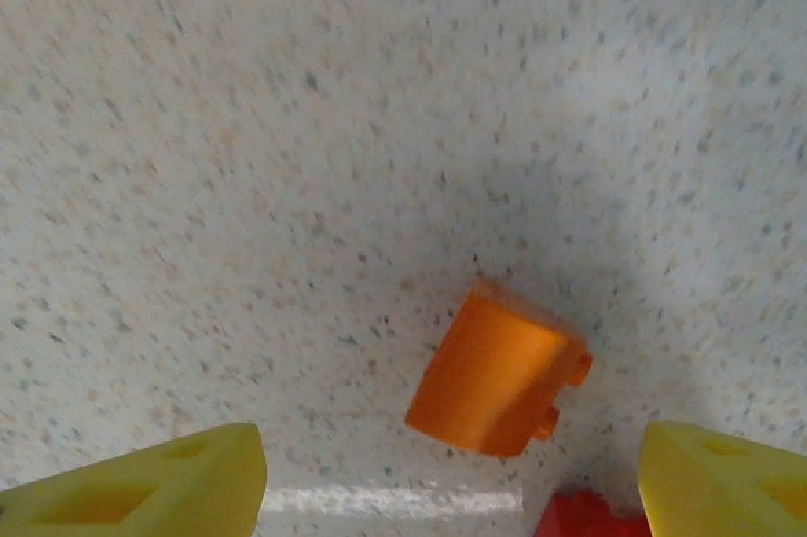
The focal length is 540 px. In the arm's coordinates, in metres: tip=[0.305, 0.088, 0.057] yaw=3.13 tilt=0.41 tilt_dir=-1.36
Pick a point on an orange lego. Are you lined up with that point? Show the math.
Orange lego: pixel (505, 357)
Going straight down, the gripper lands at: (457, 410)
Error right in the picture ~ 0.010 m
Error up in the picture ~ 0.011 m
Picture right, in the arm's axes = (cos(yaw), sin(yaw)) = (cos(3.13), sin(3.13)) = (-1.000, 0.012)
Picture up, in the arm's axes = (-sin(yaw), cos(yaw)) = (-0.012, -1.000)
Move = error right * picture right + error up * picture up = 0.010 * (-1.000, 0.012) + 0.011 * (-0.012, -1.000) = (-0.010, -0.011) m
Target = tip + move = (0.305, 0.088) + (-0.010, -0.011) = (0.295, 0.077) m
Distance to move = sqrt((-0.010)**2 + (-0.011)**2) = 0.015 m
Lined up (within 0.02 m)? 0.015 < 0.02, so yes
